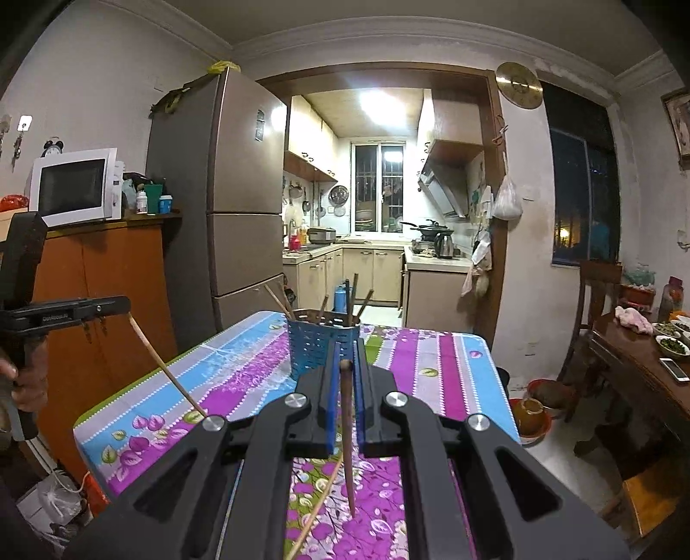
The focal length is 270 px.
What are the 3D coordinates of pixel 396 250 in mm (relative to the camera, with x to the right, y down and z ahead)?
(623, -431, 3242)

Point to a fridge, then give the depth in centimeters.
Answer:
(233,203), 106.6 centimeters

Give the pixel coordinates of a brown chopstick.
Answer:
(347,435)

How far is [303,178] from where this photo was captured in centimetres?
322.2

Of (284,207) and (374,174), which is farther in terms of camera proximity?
(374,174)

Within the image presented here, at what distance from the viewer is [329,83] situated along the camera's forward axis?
1.49 meters

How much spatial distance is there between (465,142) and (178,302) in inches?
80.04

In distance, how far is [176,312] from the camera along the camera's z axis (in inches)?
44.39

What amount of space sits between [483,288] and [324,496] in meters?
1.55

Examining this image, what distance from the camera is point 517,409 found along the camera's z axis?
1.11 m

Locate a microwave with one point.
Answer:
[76, 185]

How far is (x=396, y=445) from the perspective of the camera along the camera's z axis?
0.07m

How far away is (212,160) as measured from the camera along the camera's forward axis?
91.0 centimetres

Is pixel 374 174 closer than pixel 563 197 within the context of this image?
No

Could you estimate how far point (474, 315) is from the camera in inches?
70.43

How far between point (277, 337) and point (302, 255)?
140.2 cm

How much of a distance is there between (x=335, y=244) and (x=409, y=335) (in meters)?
2.54

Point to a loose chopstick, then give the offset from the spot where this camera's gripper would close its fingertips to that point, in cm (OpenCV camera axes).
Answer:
(317, 508), offset (-3.8, 24.6, 11.4)

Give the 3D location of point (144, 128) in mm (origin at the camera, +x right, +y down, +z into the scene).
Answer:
(-1157, -899, 971)

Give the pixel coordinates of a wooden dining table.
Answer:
(638, 366)

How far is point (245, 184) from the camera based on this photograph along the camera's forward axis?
1122 millimetres

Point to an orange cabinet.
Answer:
(108,293)

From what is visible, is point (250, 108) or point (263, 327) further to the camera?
point (250, 108)
